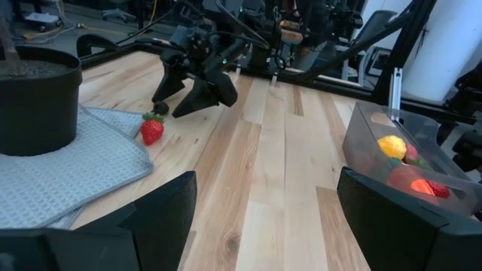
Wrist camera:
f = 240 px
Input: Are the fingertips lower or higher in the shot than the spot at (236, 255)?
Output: higher
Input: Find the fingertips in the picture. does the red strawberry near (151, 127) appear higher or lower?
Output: higher
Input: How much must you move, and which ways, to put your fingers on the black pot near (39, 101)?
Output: left by 22.8 cm, then up by 0.4 cm, then forward by 15.7 cm
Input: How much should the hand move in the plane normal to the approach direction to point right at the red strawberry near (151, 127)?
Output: left by 14.5 cm, then down by 5.2 cm
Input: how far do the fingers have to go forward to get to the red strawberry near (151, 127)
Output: ~24.2 cm
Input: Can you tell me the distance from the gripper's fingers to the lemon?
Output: ~36.0 cm
